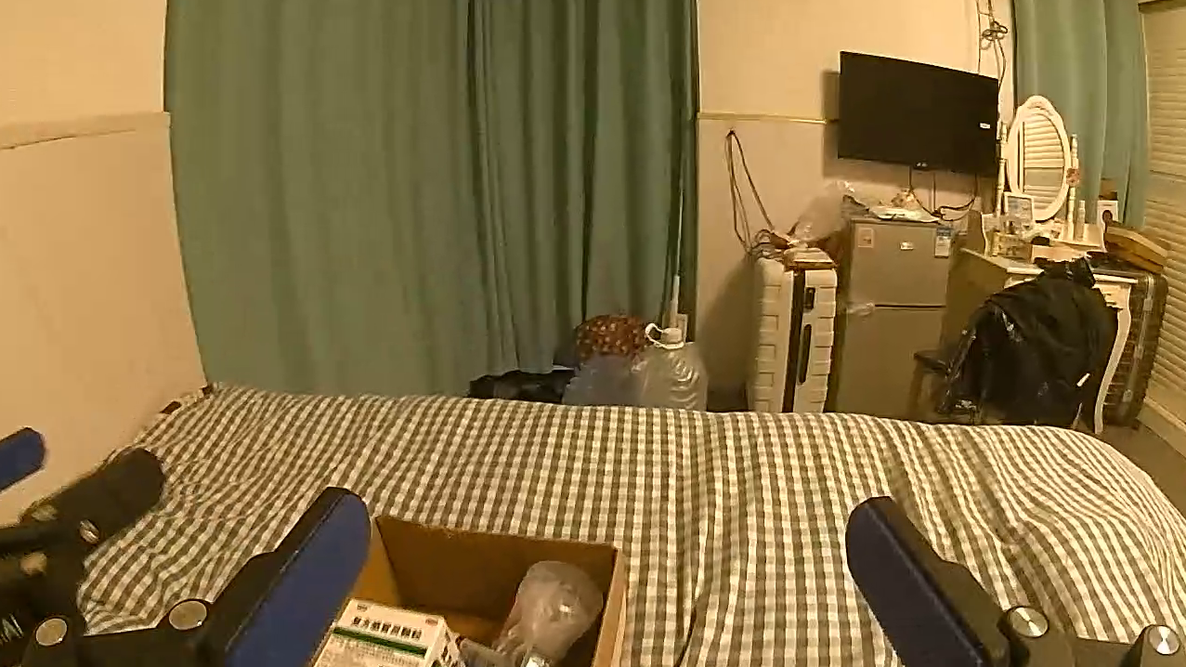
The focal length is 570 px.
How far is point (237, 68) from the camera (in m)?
0.903
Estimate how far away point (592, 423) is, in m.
0.741
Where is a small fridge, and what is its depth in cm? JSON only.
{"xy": [892, 281], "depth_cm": 186.1}
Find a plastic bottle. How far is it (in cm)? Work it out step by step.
Position in the image: (670, 370)
Opposite edges: (633, 364), (704, 369)
Size in pixels = sqrt((704 - 633)^2 + (369 - 364)^2) = 71 px
Physical size: about 23.7 cm
Depth = focal length * physical size / size in pixels = 570 * 23.7 / 71 = 190.3 cm
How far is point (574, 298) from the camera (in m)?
2.537
